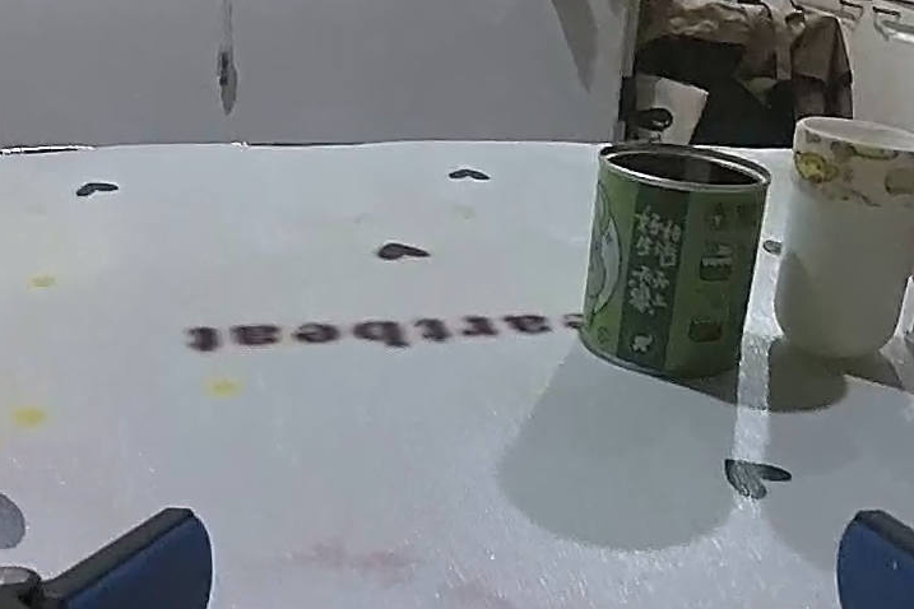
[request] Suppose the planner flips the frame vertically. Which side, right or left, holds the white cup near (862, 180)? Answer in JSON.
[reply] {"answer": "right"}
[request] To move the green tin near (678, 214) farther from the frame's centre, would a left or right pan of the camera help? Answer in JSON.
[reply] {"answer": "left"}
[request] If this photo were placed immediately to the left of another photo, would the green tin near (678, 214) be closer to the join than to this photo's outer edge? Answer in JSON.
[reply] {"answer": "yes"}
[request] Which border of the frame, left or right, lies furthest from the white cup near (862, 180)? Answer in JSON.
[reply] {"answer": "left"}
